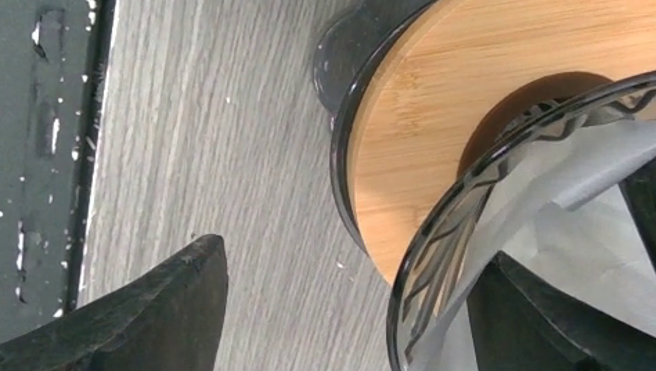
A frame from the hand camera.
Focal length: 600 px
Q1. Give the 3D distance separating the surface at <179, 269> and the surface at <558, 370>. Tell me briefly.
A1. Taking depth into account, the surface at <179, 269> and the surface at <558, 370> are 0.073 meters apart.

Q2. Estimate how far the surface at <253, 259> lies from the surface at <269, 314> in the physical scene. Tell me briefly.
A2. A string stretched from the surface at <269, 314> to the surface at <253, 259> would measure 0.035 meters.

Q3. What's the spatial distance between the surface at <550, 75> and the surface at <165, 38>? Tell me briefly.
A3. The real-world distance between the surface at <550, 75> and the surface at <165, 38> is approximately 0.144 meters.

